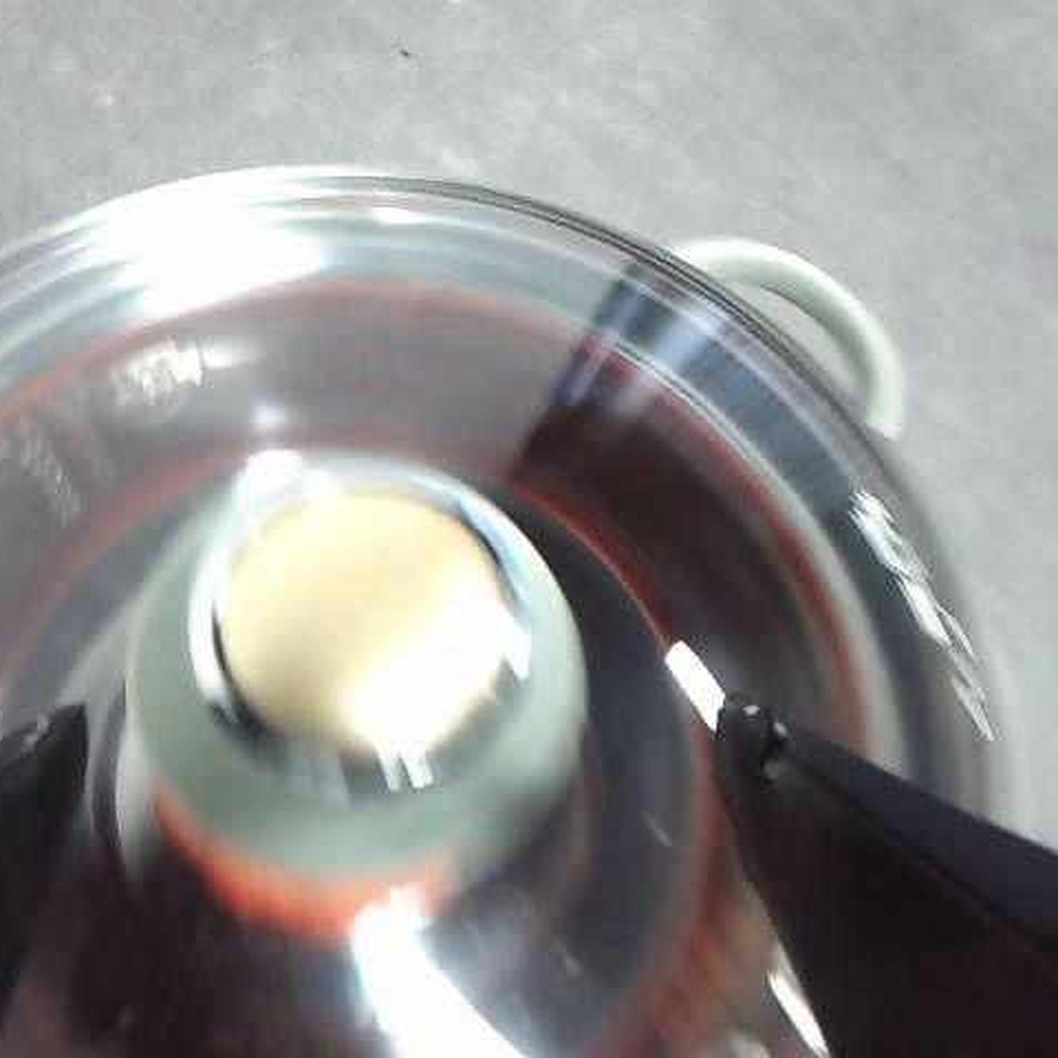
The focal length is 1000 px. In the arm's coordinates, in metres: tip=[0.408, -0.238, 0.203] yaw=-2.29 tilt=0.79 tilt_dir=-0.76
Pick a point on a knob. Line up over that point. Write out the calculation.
Knob: pixel (358, 660)
Spot straight below the gripper: (405, 735)
Offset right in the image: about -0.006 m
Offset up in the image: about 0.010 m
Image right, in the arm's axes = (cos(yaw), sin(yaw)) = (cos(-2.29), sin(-2.29)) = (-0.659, -0.752)
Image up, in the arm's axes = (-sin(yaw), cos(yaw)) = (0.752, -0.659)
Move = offset right * image right + offset up * image up = -0.006 * (-0.659, -0.752) + 0.010 * (0.752, -0.659) = (0.011, -0.002) m
Goal = tip + move = (0.408, -0.238) + (0.011, -0.002) = (0.419, -0.240) m
Length of the move = sqrt(0.011^2 + (-0.002)^2) = 0.011 m
Lined up before moving (within 0.02 m)? 0.011 < 0.02, so yes
